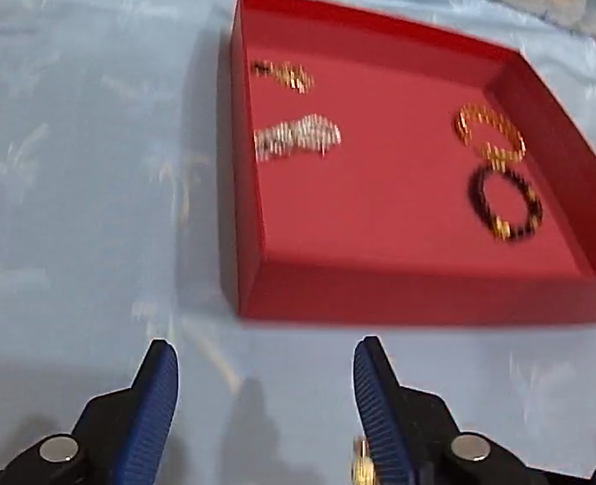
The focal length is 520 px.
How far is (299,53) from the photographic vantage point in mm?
374

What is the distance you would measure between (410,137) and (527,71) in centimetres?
13.5

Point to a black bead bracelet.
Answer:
(504,204)

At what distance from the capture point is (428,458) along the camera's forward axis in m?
0.08

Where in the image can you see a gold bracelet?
(491, 131)

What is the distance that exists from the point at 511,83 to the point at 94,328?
37.4cm

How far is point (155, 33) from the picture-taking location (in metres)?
0.34

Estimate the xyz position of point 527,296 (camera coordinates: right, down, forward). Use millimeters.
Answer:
(109, 26, 227)

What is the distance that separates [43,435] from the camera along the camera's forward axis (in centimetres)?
16.0

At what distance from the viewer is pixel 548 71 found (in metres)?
0.43

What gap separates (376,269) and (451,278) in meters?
0.04

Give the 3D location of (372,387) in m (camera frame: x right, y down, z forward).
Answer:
(0.016, 0.031, 0.106)

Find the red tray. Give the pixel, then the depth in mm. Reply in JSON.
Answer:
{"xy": [430, 297], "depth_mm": 215}

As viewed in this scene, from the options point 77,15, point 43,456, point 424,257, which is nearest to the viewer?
point 43,456

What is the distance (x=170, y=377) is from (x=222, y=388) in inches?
3.59

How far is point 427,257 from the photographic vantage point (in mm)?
274

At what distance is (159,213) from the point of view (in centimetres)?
24.5

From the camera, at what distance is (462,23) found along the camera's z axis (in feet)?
1.46

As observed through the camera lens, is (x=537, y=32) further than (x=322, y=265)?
Yes

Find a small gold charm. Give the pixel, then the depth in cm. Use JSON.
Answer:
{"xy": [282, 74], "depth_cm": 34.9}

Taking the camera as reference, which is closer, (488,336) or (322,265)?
(322,265)
